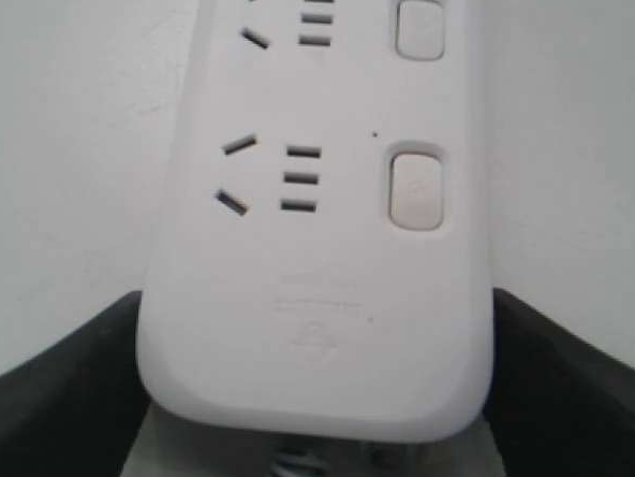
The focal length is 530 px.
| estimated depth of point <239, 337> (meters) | 0.095 |
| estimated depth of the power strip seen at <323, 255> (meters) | 0.100 |
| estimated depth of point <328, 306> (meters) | 0.097 |
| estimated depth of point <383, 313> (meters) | 0.097 |
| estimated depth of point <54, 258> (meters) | 0.138 |
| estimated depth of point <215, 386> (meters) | 0.094 |
